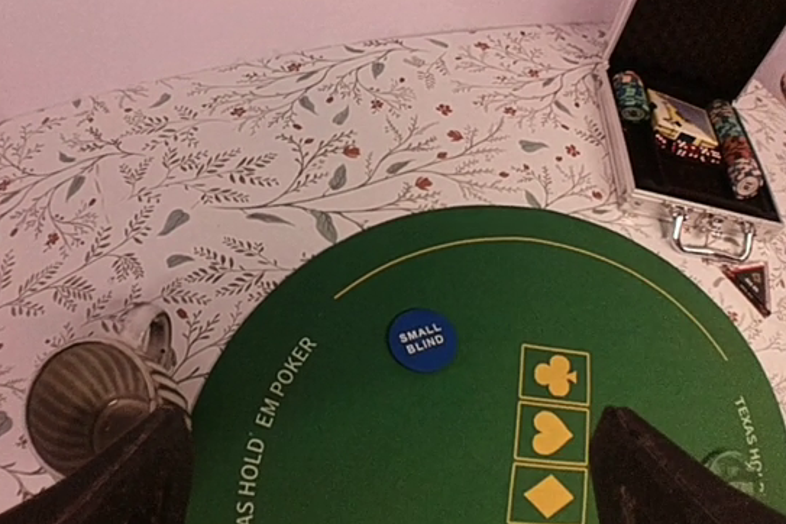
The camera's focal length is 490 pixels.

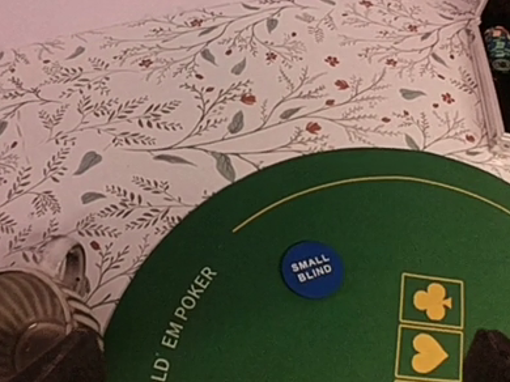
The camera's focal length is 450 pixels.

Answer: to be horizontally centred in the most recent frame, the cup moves right.
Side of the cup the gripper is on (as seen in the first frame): right
